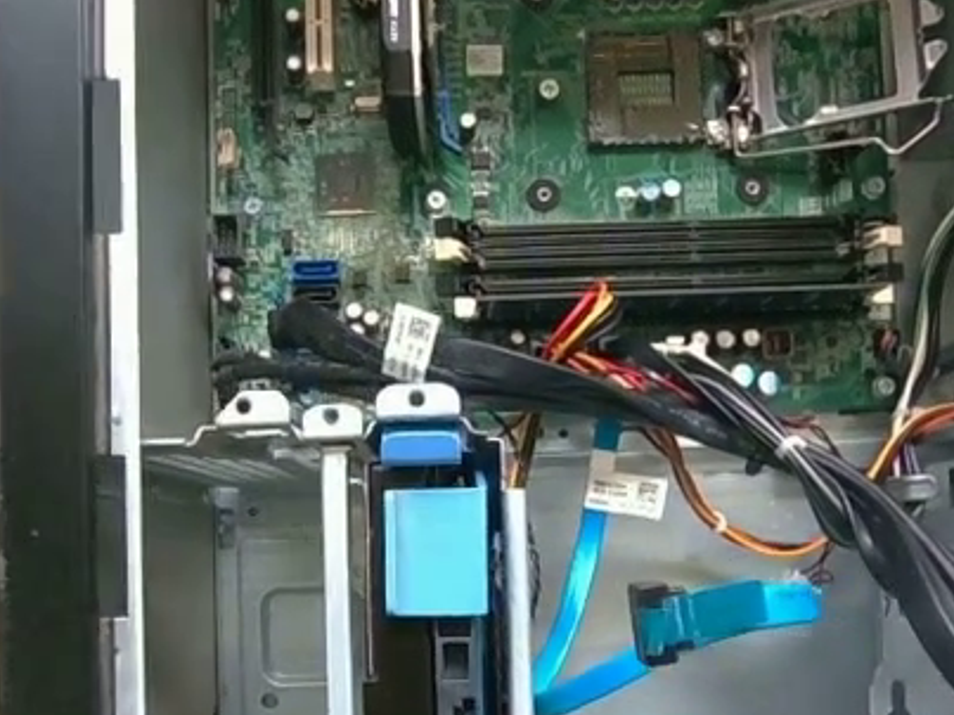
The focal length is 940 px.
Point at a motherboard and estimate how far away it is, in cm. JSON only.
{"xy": [484, 117], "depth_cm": 34.0}
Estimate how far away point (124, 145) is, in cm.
18.8
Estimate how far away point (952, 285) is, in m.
0.34
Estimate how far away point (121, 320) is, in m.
0.19
